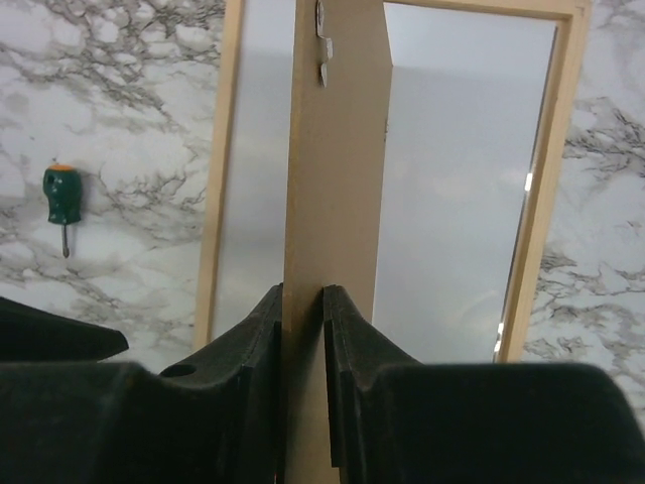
The remaining forward travel before the fingers are even with the green-handled screwdriver seen at <61, 182> is 22.4 cm.
With the gripper as reference, the green-handled screwdriver seen at <61, 182> sits to the left.
